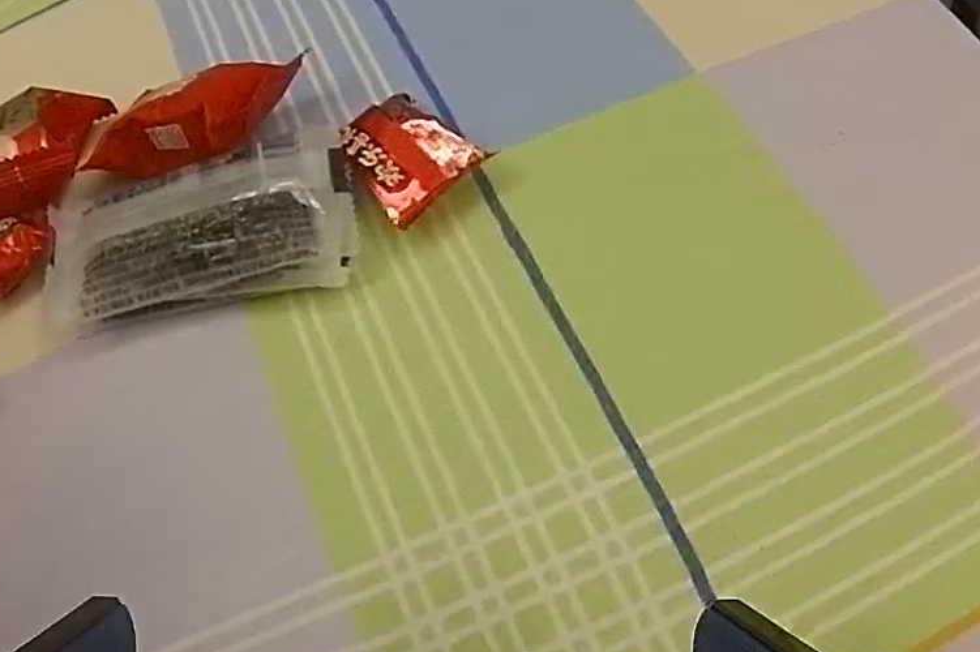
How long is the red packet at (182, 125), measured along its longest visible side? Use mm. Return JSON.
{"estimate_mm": 67}
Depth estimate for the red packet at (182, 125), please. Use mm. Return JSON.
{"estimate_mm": 267}
